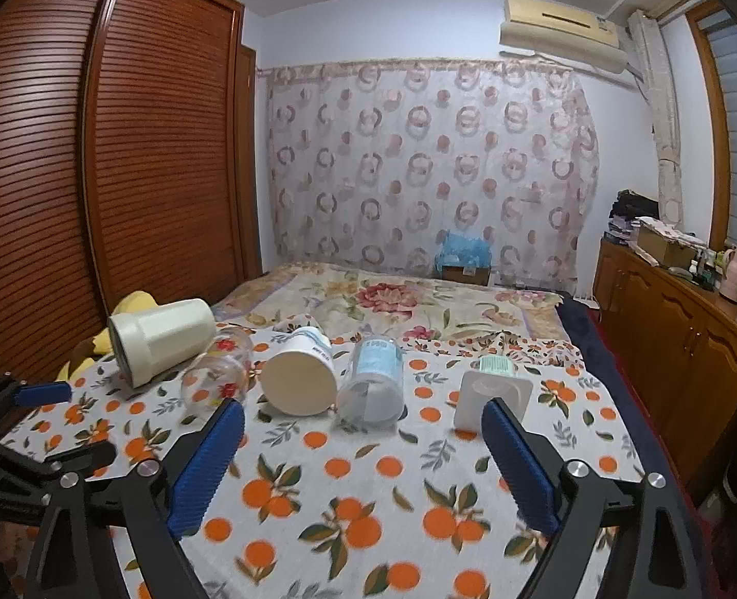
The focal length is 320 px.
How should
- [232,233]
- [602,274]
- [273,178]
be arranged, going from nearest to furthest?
[232,233]
[602,274]
[273,178]

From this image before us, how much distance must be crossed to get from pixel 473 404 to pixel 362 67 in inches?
88.58

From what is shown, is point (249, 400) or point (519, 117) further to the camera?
point (519, 117)

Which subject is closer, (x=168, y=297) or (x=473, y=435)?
(x=473, y=435)

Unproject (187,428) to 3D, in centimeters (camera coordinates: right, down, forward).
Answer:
(-17.6, 12.3, 25.4)

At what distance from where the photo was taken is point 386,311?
116.8cm

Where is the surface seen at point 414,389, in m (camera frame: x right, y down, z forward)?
(0.049, 0.094, 0.323)

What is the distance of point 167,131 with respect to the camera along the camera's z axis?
83.5cm

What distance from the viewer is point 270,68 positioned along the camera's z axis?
73.14 inches

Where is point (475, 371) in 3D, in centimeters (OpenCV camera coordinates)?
(9.2, 6.1, 25.4)

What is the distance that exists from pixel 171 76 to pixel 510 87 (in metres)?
1.881

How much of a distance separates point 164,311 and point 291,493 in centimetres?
26.9

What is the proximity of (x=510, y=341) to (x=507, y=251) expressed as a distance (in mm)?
1221

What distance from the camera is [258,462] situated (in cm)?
22.7

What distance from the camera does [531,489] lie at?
6.5 cm

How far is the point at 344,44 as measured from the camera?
5.610ft

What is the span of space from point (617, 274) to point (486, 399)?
75.23 inches

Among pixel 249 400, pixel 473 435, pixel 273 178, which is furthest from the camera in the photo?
pixel 273 178

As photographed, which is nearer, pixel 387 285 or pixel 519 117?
pixel 387 285

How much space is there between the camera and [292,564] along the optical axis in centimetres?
14.5

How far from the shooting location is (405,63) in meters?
1.672

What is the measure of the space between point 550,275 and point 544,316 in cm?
93.2

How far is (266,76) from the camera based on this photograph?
1887 millimetres
